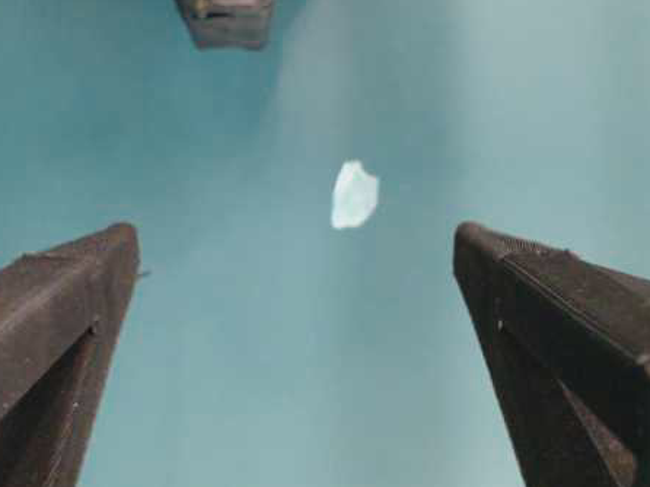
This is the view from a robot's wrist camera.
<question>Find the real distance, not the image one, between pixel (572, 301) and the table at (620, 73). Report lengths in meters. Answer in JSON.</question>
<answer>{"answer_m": 0.153}</answer>
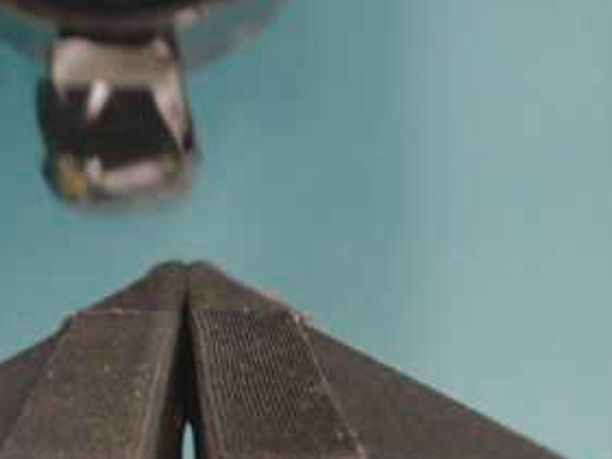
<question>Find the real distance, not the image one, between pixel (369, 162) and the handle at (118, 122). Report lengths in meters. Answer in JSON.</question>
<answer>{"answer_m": 0.075}</answer>
